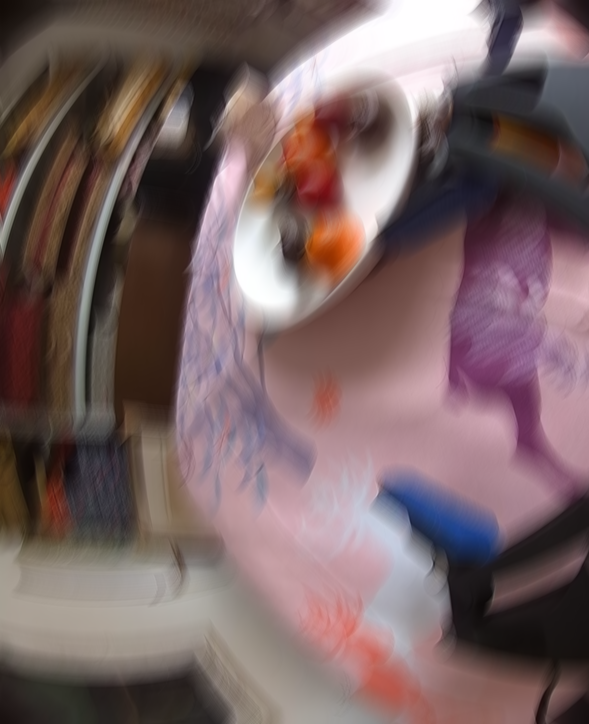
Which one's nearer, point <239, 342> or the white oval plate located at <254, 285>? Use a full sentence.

Comparing point <239, 342> with the white oval plate located at <254, 285>, the nearer to the camera is the white oval plate located at <254, 285>.

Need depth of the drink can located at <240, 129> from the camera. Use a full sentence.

From the look of it, the drink can located at <240, 129> is 33.0 cm from the camera.

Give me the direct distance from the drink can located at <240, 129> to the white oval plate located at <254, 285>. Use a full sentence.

The vector from the drink can located at <240, 129> to the white oval plate located at <254, 285> has a length of 28.6 cm.

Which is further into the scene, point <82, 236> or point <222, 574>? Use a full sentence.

Looking at point <82, 236> and point <222, 574>, the one further back is point <222, 574>.

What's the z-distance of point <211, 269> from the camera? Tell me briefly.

The distance from the camera to point <211, 269> is 45.7 cm.

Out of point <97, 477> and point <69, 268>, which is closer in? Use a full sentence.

In this photo, of point <97, 477> and point <69, 268>, the one closer to the camera is point <69, 268>.

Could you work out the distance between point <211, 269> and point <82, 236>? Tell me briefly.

Between point <211, 269> and point <82, 236>, the distance is 85.9 cm.

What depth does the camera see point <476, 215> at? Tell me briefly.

The image puts point <476, 215> at a depth of 13.2 cm.

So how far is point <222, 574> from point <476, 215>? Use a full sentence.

Measured point to point, point <222, 574> and point <476, 215> are 150.2 cm apart.

